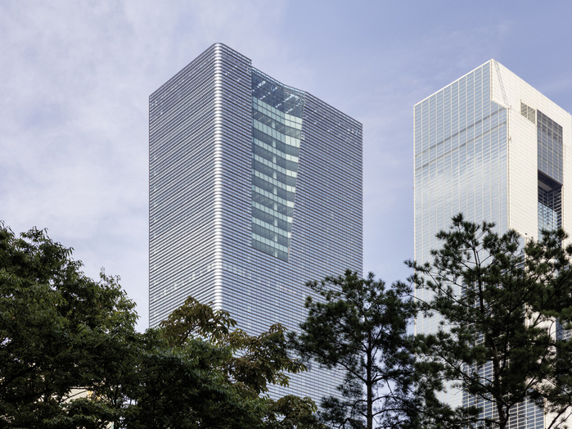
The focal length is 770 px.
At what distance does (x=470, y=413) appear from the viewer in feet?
89.9

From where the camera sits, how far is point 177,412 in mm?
21305

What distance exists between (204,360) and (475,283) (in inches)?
497

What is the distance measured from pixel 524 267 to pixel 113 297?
1534 centimetres

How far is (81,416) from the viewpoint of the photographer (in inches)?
723

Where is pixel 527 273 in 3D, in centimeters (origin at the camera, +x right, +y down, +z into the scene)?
(910, 224, 2893)

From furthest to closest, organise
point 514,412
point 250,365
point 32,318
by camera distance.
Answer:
1. point 514,412
2. point 250,365
3. point 32,318

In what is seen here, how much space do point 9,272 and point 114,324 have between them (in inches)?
139

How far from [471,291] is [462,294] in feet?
2.22

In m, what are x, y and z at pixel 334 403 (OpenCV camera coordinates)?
(1.91, 7.45, 30.34)

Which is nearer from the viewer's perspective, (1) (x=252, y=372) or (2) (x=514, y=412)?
(1) (x=252, y=372)

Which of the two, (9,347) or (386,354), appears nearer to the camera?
(9,347)

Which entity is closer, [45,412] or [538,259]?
[45,412]

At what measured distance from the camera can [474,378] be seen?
91.2ft

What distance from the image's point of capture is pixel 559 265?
2879 centimetres

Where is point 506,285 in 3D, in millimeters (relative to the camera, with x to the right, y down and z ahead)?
(8168, 2627, 28478)

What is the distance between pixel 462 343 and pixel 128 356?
502 inches

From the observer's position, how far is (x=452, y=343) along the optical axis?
91.2 ft

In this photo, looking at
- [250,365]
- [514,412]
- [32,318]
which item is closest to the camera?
[32,318]

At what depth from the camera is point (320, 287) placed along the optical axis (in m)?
32.7

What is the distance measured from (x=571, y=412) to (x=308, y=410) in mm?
10870

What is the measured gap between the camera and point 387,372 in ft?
99.2

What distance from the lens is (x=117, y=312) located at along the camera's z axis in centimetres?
2412
